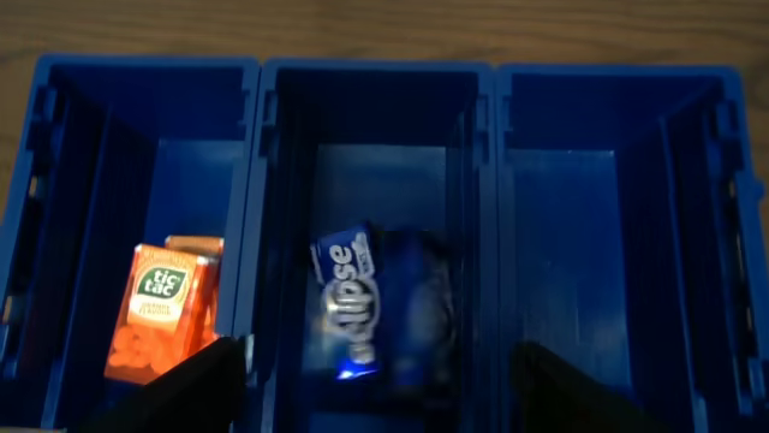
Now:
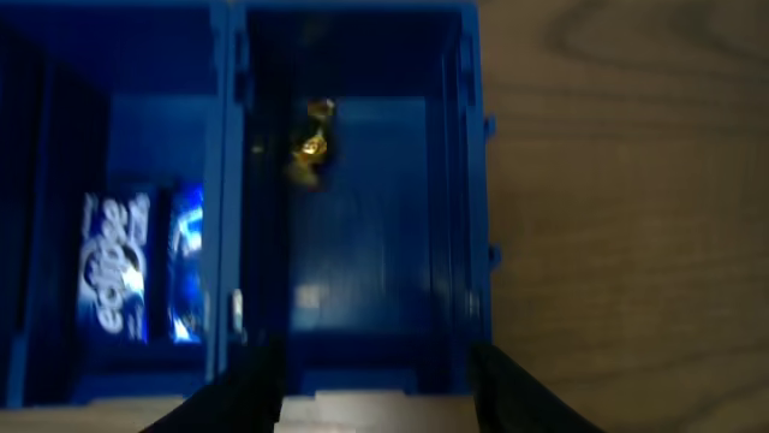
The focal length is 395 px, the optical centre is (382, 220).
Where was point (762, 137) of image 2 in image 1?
out of view
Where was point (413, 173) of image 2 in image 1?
[604, 224]
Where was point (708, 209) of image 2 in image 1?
out of view
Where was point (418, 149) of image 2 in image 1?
[608, 200]
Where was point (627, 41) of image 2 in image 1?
out of view
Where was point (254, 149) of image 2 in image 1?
moved
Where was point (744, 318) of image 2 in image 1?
out of view
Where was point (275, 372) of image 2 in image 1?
on the gripper
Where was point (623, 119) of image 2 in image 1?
out of view
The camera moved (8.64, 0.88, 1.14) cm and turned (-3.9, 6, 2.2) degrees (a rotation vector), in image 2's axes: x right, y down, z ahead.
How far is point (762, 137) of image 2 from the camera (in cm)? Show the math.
Match in image 1: out of view, so can't triangulate
Estimated depth: about 26.0 cm
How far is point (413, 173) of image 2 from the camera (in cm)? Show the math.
Match in image 1: (604, 224)
Lens distortion: small
With the camera's turn undone = (604, 224) rotated by (3.9, -6, -2.2) degrees = (552, 190)
Disparity in x = 552 - 413 = 139 px
Pixels from centre = 552 - 382 = 170 px
Depth = (focal length * move right - pixels from centre * move ahead) / disparity = (395 * 8.64 - 170 * 1.14) / 139 = (3412.8 - 193.8) / 139 = 3219 / 139 = 23.2 cm
